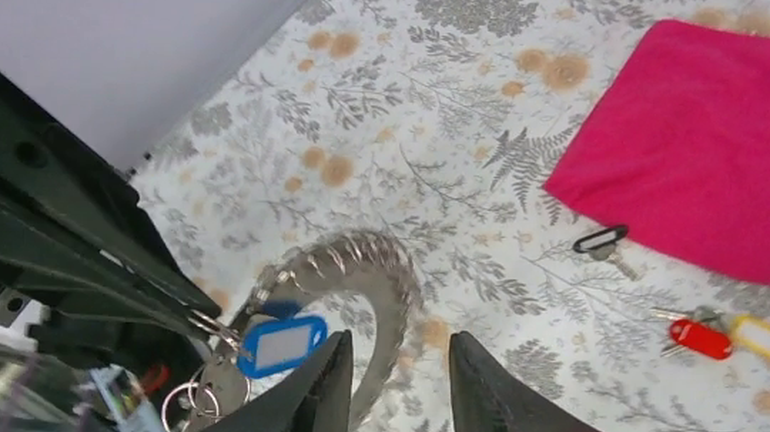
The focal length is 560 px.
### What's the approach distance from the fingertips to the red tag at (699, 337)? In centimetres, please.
16 centimetres.

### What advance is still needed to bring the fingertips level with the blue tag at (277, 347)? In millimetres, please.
36 millimetres.

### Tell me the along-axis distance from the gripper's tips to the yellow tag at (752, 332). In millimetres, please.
158 millimetres.

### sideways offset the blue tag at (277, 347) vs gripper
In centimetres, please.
Left: 5 centimetres.

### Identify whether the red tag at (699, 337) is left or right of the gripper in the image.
Right.

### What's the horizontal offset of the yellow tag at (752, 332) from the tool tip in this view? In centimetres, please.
Right: 27 centimetres.

